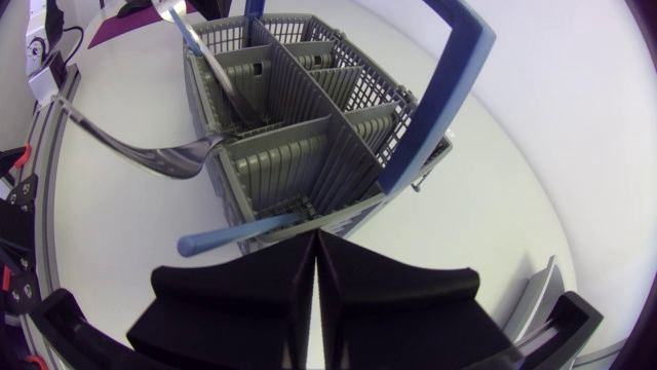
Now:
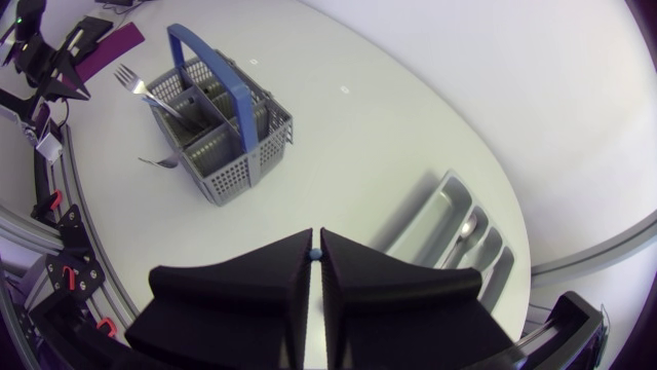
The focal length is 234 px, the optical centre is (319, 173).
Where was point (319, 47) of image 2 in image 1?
[418, 75]
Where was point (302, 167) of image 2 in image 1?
[405, 230]
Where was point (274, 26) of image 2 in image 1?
[366, 37]
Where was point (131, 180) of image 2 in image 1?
[122, 171]
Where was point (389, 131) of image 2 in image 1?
[496, 198]
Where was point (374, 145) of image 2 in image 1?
[484, 214]
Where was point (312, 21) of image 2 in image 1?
[406, 46]
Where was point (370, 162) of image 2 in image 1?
[480, 237]
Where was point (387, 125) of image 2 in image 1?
[494, 191]
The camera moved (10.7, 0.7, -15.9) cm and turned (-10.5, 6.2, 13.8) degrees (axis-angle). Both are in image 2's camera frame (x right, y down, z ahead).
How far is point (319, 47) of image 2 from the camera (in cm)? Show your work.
In image 1: (418, 75)
Lens distortion: too large to triangulate
Depth by eye ≈ 58.7 cm
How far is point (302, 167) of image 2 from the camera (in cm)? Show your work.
In image 1: (405, 230)
Lens distortion: too large to triangulate
Depth by eye ≈ 41.8 cm
